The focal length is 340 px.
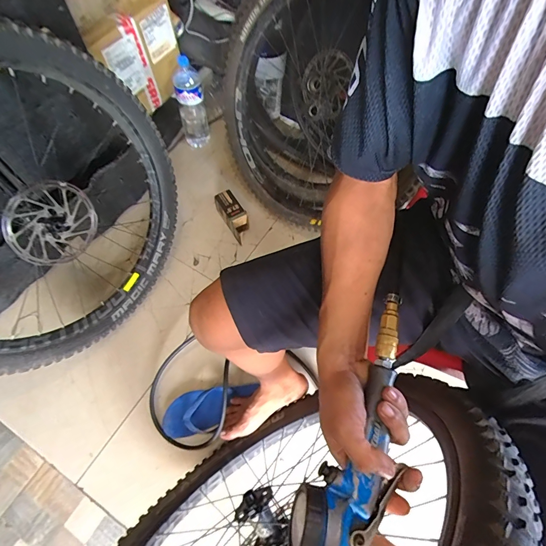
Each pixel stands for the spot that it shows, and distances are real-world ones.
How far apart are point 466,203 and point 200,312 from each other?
32.6cm

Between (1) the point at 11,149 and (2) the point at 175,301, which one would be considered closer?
(1) the point at 11,149

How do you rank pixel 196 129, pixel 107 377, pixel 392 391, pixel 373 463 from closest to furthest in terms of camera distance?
1. pixel 373 463
2. pixel 392 391
3. pixel 107 377
4. pixel 196 129

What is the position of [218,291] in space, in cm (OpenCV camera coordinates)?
(-7.1, 2.4, 44.7)

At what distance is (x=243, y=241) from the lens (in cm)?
110.4

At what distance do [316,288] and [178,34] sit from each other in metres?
1.014

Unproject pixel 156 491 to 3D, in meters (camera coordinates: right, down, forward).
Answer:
(-0.273, 0.513, 0.805)

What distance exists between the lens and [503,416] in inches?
16.78

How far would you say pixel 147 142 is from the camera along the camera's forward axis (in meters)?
0.884

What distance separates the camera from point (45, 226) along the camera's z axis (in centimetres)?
69.6

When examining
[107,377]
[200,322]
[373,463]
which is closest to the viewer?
[373,463]

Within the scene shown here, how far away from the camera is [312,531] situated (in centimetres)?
29.8

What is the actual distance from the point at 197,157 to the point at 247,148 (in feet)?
0.894

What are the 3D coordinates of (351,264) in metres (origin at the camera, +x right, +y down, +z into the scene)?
(0.089, -0.009, 0.390)

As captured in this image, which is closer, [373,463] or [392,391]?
[373,463]

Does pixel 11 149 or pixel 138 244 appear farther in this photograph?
pixel 138 244

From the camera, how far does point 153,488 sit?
2.652 feet

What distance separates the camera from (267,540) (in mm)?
493

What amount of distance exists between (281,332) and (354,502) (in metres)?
0.195

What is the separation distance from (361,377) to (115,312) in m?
0.765

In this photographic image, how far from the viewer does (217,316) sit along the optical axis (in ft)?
1.419

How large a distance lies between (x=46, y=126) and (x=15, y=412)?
71.4 cm

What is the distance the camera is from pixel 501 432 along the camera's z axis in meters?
0.396
